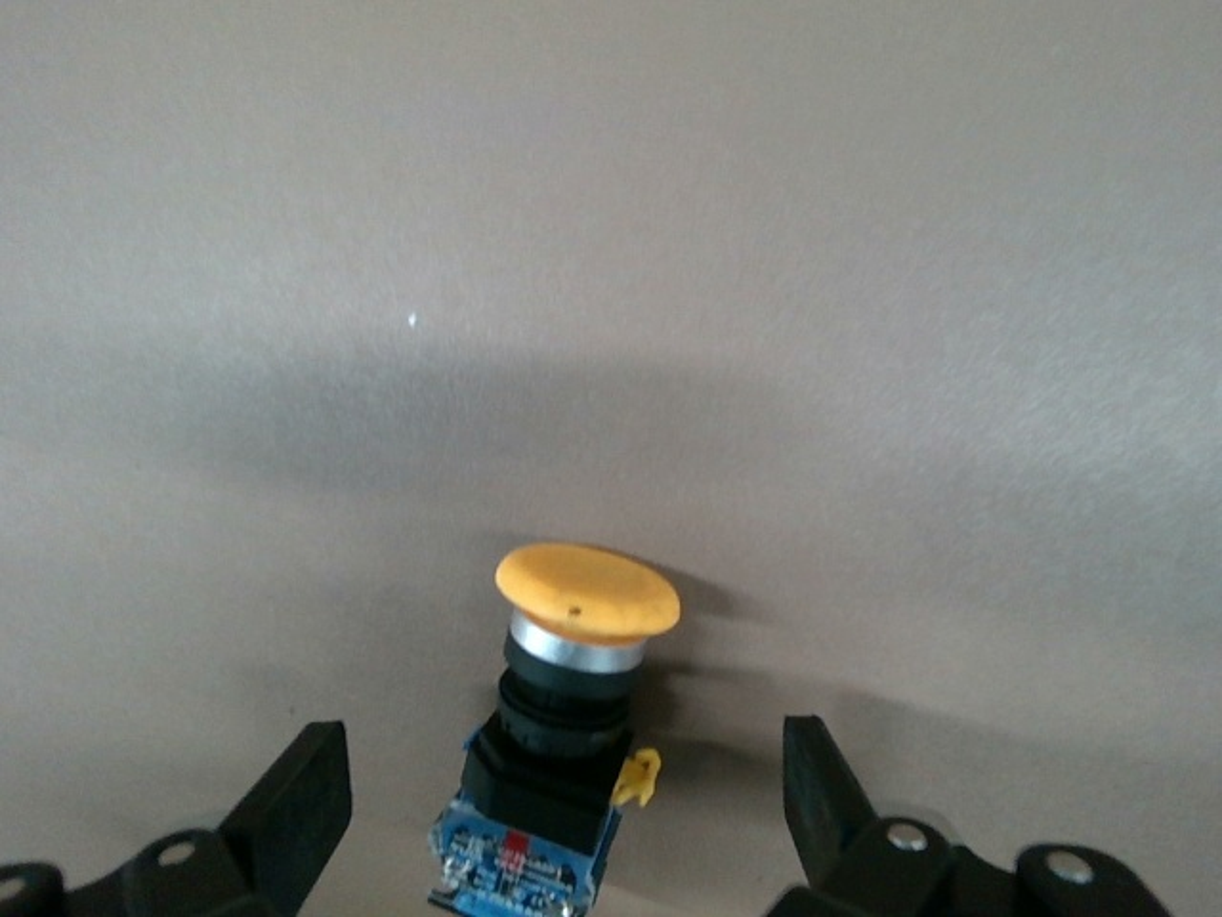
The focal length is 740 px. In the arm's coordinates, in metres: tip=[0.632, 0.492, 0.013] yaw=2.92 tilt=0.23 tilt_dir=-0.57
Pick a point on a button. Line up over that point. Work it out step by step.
Button: at (573, 736)
Where the gripper would land: (566, 730)
Error right in the picture ≈ 0.005 m
Error up in the picture ≈ 0.005 m
Picture right, in the arm's axes = (cos(yaw), sin(yaw)) = (cos(2.92), sin(2.92)) = (-0.976, 0.220)
Picture up, in the arm's axes = (-sin(yaw), cos(yaw)) = (-0.220, -0.976)
Move = error right × picture right + error up × picture up = 0.005 × (-0.976, 0.220) + 0.005 × (-0.220, -0.976) = (-0.006, -0.004) m
New position = tip + move = (0.632, 0.492) + (-0.006, -0.004) = (0.626, 0.488) m
Length of the move = √((-0.006)² + (-0.004)²) = 0.007 m
Lined up before moving (within 0.02 m)? 0.007 < 0.02, so yes
